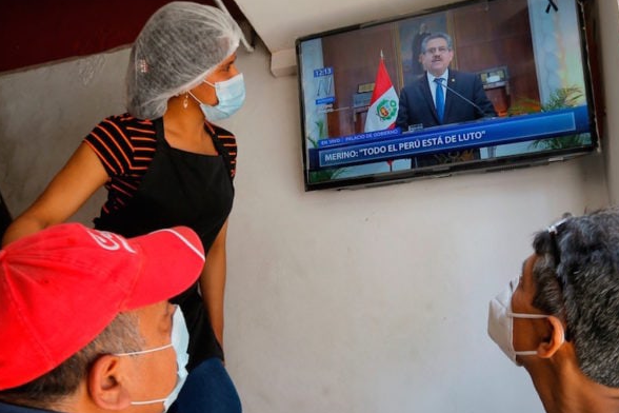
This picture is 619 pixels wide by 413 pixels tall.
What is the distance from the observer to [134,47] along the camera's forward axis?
1.62 metres

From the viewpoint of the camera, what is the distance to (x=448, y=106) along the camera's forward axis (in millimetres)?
1817

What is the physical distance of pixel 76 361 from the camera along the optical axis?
0.80 m

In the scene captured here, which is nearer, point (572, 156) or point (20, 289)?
point (20, 289)

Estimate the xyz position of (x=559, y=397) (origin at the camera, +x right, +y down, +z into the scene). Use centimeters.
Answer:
(47, 36, 104)

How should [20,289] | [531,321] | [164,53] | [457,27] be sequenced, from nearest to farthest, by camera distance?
[20,289], [531,321], [164,53], [457,27]

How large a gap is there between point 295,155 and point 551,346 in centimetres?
132

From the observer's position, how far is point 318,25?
6.76 ft

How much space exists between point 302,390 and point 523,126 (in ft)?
3.81

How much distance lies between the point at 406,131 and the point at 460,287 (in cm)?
55

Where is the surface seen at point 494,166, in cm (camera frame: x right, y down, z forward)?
(58, -12, 175)

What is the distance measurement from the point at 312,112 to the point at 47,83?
1297mm

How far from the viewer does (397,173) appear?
1.86m

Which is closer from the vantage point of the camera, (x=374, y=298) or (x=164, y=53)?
(x=164, y=53)

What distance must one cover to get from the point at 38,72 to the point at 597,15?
2.26 meters

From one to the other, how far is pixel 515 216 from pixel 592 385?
0.89 m

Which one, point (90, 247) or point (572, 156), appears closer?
point (90, 247)

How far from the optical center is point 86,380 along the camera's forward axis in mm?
812

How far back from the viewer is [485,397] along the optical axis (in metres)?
1.75

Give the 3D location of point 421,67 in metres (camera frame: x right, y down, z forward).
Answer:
(0.37, -0.46, 1.88)

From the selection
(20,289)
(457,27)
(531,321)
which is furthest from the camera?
(457,27)

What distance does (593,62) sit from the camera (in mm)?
1697

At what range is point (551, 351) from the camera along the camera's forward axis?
0.99 metres
